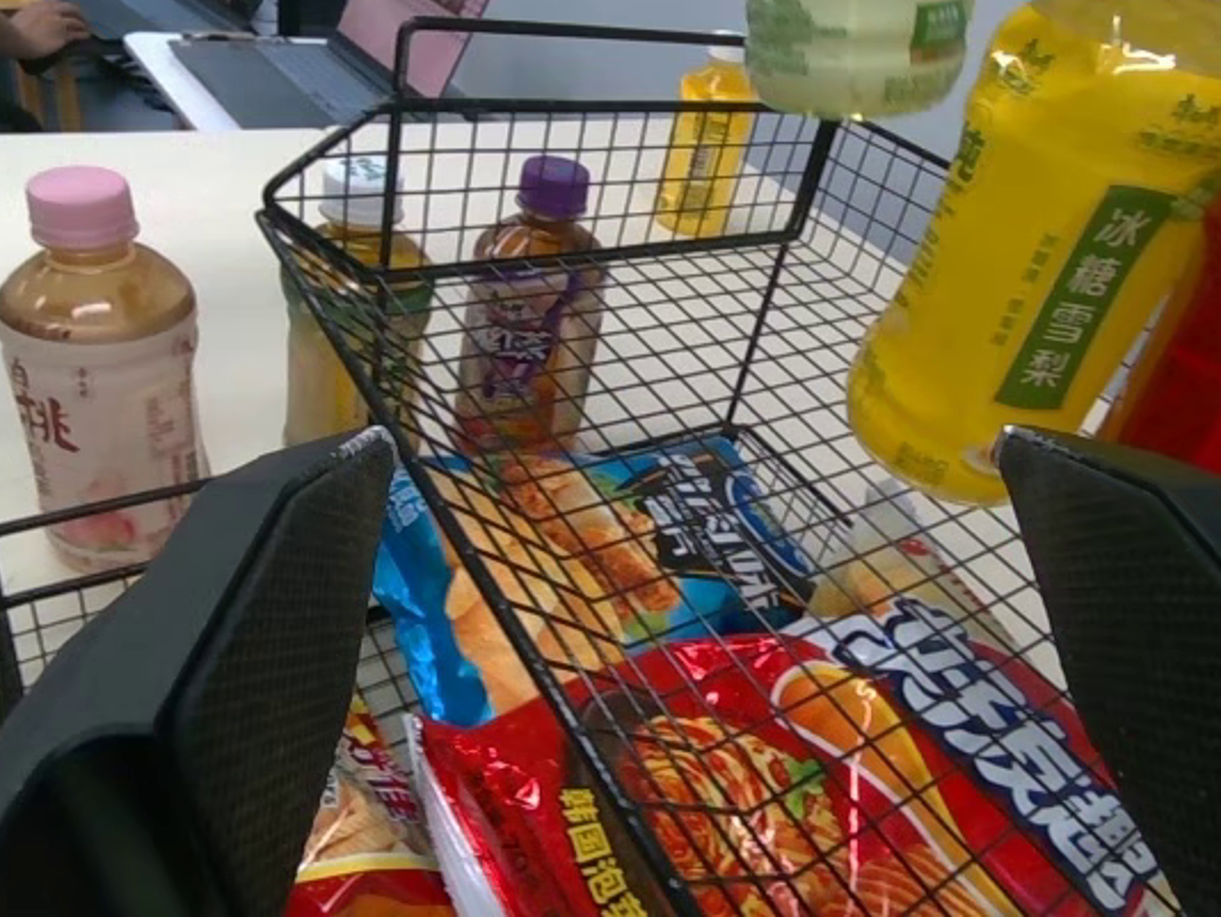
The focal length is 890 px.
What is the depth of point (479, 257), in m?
0.358
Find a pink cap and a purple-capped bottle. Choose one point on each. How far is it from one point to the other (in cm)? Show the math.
Pink cap: at (83, 209), depth ≈ 27.4 cm
Purple-capped bottle: at (529, 344), depth ≈ 36.2 cm
Difference across the image ≈ 13.5 cm
Depth difference = 36.2 − 27.4 = 8.8 cm
Distance = √(difference across the image² + depth difference²) = √(13.5² + 8.8²) = 16.1 cm
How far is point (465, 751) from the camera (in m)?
0.218
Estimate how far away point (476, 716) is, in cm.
24.3
